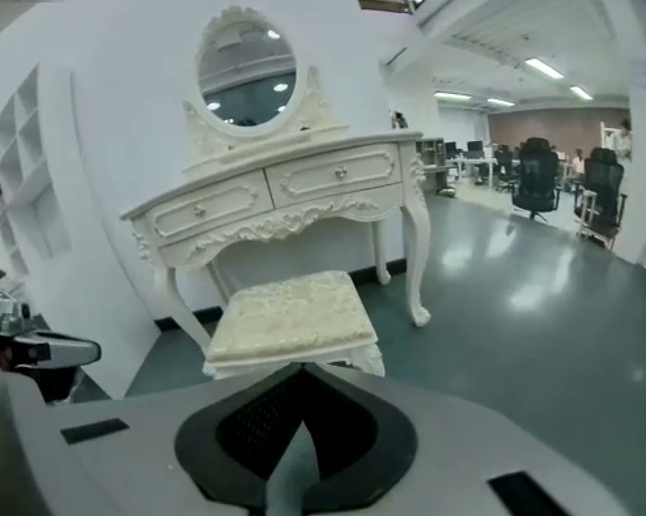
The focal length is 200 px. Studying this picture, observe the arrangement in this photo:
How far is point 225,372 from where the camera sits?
0.359m

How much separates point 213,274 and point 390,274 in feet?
3.346

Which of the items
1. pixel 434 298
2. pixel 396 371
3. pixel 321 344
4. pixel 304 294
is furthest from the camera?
pixel 434 298

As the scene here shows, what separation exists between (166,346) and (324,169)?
1.338 m

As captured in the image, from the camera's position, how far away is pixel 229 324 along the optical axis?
408mm

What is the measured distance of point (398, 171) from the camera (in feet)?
1.829

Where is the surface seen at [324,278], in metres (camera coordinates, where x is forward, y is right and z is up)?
(0.512, 0.005, -0.055)

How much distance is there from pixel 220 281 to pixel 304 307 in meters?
0.720

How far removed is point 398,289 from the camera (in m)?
1.080

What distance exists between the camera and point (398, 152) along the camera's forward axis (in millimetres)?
539

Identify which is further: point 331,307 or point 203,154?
point 203,154

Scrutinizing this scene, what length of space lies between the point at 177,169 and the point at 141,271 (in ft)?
2.064

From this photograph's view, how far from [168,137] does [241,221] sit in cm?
68.5

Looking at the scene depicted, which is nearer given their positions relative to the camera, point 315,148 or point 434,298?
point 315,148

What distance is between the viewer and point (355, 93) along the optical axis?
2.535 feet

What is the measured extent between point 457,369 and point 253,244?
1054 millimetres

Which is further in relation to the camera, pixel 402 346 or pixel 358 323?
pixel 402 346

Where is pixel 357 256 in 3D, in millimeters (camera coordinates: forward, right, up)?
(1130, 199, 8)

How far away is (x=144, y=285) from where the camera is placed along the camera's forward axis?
919 mm

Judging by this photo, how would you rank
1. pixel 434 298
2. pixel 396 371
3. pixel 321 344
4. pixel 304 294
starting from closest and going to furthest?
pixel 321 344 < pixel 304 294 < pixel 396 371 < pixel 434 298

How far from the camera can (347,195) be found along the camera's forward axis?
0.561 metres

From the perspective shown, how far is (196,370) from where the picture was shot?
2.610 ft

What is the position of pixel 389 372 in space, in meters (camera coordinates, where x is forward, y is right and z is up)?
(0.651, 0.248, -0.422)
